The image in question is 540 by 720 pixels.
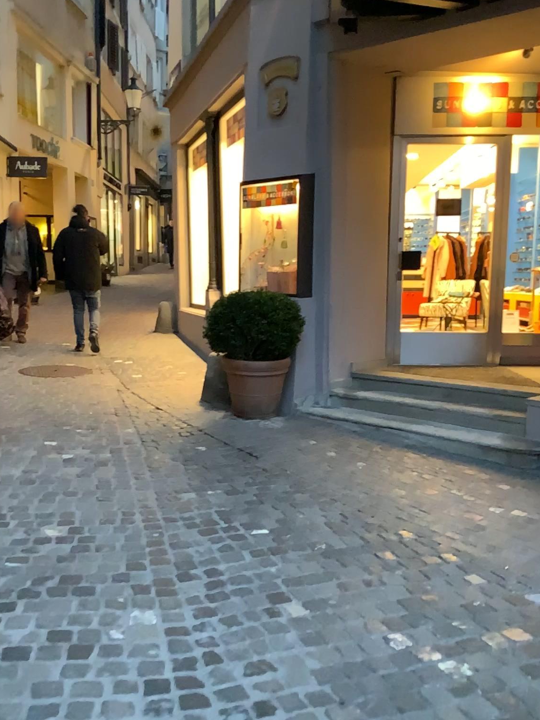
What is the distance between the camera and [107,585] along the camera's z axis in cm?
291

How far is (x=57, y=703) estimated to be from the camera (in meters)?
2.13

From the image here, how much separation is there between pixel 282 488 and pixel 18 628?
1916 mm

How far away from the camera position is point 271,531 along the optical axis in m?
3.56

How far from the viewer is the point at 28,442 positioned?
492 centimetres

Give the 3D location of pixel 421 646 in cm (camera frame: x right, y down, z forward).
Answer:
(51, 97, 256)

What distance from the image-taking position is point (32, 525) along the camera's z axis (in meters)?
3.51

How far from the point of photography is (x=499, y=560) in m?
3.32

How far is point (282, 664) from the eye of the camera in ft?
7.87

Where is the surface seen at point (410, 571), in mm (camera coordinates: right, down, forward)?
(591, 888, 3170)

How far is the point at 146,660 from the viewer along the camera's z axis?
239cm

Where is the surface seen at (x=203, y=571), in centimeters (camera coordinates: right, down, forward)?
(-27, 87, 308)

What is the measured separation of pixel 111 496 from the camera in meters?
3.96
